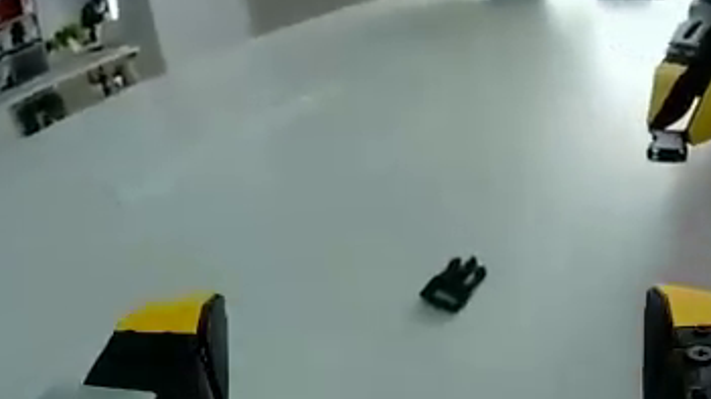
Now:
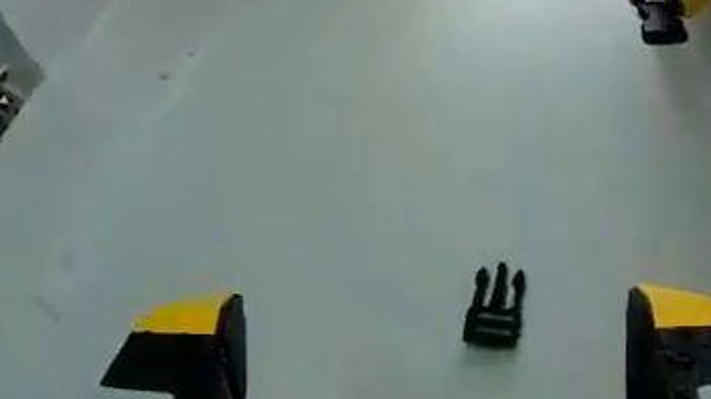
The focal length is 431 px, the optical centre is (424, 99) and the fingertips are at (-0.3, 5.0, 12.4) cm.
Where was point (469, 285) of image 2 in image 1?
[441, 266]
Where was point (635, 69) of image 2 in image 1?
[652, 180]
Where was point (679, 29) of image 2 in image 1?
[684, 152]
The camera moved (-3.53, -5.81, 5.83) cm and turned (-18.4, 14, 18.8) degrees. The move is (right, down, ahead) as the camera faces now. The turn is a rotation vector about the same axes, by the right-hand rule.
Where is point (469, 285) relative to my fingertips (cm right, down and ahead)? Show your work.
Match in image 1: (441, 266)
Lens distortion: small
Without the rotation = (441, 266) rotated by (18.4, -14, -18.8) degrees = (366, 126)
Disparity in y = 126 - 285 = -159 px
Pixels from centre = 126 - 99 = 27 px
Depth = (focal length × move down - pixels from centre × move ahead) / disparity = (431 × (-5.81) - 27 × 5.83) / (-159) = (-2504.11 - 157.41) / (-159) = -2661.52 / (-159) = 16.7 cm
Right of the camera ≈ 1.9 cm
Down from the camera ≈ 7.8 cm
From the fingertips = (right, down, depth) - fingertips = (1.9, 7.8, 16.7) - (-0.3, 5.0, 12.4) = (2.2, 2.8, 4.3) cm
Would the fingertips close on that exact spot? no
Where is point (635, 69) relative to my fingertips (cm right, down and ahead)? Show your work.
Match in image 1: (652, 180)
Lens distortion: too large to triangulate
Depth by eye ≈ 21.3 cm
Right of the camera ≈ 11.4 cm
Down from the camera ≈ -1.6 cm
From the fingertips = (right, down, depth) - fingertips = (11.4, -1.6, 21.3) - (-0.3, 5.0, 12.4) = (11.7, -6.6, 8.9) cm
Would the fingertips close on that exact spot? no
